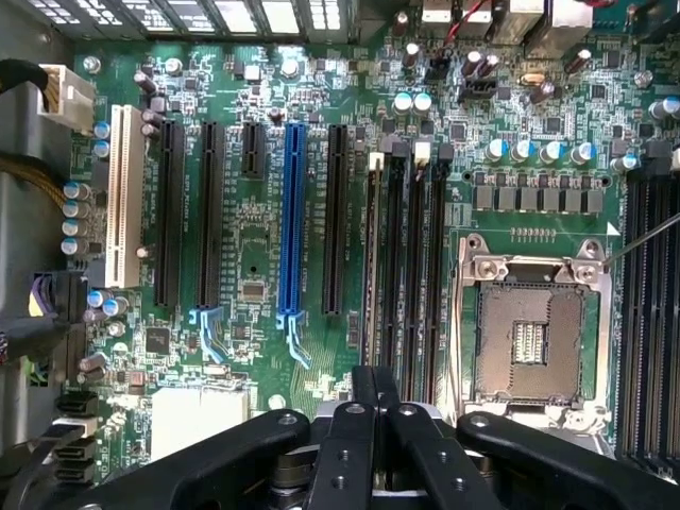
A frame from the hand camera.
Before I do anything, I need to know how wide the empty processor socket at pixel <527, 329> is. Give it in millimeters.
roughly 49 millimetres
depth of the motherboard at pixel <255, 265>
Give it in millimeters.
The depth is 207 millimetres.
What's the distance between the empty processor socket at pixel <527, 329> and the motherboard at pixel <255, 265> (millimeters)?
Estimated: 136 millimetres.
